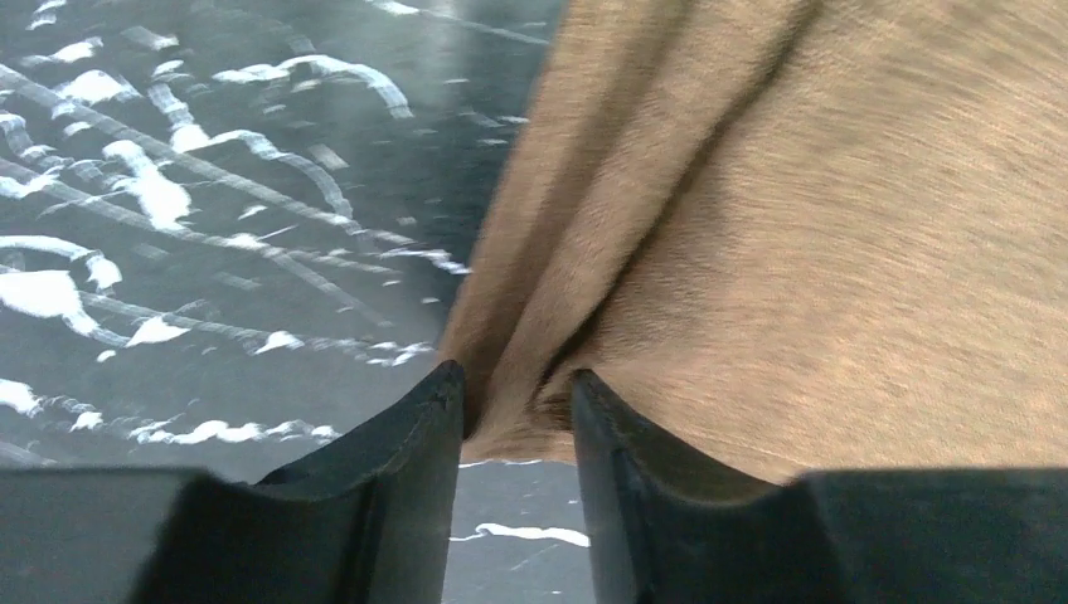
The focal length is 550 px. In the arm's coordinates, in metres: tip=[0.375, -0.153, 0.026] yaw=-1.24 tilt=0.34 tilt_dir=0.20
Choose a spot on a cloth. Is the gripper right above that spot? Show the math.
Cloth: at (772, 246)
Spot straight below the gripper: (514, 360)
Offset right in the picture ~ 0.065 m
Offset up in the picture ~ 0.035 m
Picture right, in the arm's axes = (cos(yaw), sin(yaw)) = (cos(-1.24), sin(-1.24)) = (0.325, -0.946)
Picture up, in the arm's axes = (-sin(yaw), cos(yaw)) = (0.946, 0.325)
Move = offset right * picture right + offset up * picture up = 0.065 * (0.325, -0.946) + 0.035 * (0.946, 0.325) = (0.054, -0.050) m
Goal = tip + move = (0.375, -0.153) + (0.054, -0.050) = (0.429, -0.203) m
Length of the move = sqrt(0.054**2 + (-0.050)**2) = 0.074 m
Lined up (within 0.02 m)? 0.074 >= 0.02, so no
